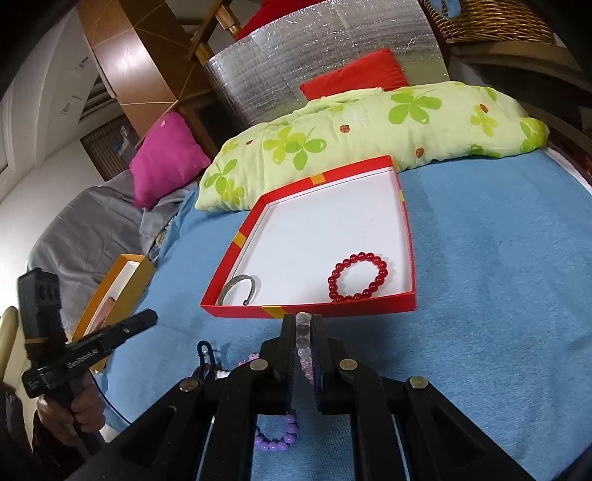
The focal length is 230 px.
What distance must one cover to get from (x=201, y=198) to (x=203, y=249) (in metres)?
0.140

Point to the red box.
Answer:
[308,307]

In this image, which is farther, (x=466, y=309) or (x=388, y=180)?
(x=388, y=180)

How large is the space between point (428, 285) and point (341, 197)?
0.208m

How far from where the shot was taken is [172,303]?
1.259 ft

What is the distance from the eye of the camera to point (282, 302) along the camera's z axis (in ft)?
0.862

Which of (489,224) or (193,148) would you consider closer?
(489,224)

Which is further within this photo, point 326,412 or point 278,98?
point 278,98

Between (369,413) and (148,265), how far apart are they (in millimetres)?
674

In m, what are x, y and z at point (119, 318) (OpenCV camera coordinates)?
(-0.479, 0.155, 0.448)

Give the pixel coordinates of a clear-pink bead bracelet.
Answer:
(303, 333)

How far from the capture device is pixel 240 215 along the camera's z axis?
0.524m

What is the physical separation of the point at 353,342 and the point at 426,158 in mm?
322

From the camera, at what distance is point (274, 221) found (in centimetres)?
40.2

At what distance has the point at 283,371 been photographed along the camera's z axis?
3.03 inches

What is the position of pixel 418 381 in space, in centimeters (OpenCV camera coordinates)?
(4.2, 4.3, 6.4)

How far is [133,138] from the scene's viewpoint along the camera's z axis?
2944mm

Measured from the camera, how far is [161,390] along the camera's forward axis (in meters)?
0.245

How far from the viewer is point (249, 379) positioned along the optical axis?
0.071m
